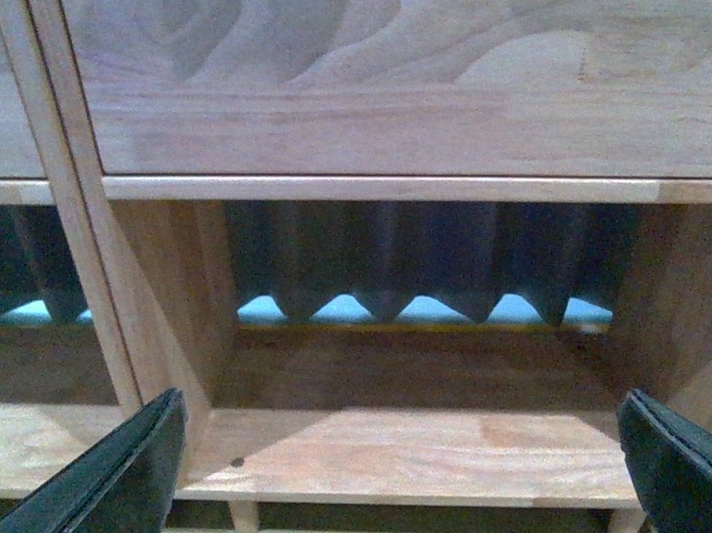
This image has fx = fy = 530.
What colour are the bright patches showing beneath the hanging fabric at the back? Light blue
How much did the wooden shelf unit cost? Can't tell from the photo
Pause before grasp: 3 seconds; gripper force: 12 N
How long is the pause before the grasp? The pause before the grasp is 3 seconds.
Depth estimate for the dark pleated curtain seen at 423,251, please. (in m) Roughly 0.794 metres from the viewpoint.
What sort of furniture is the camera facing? A wooden shelf unit
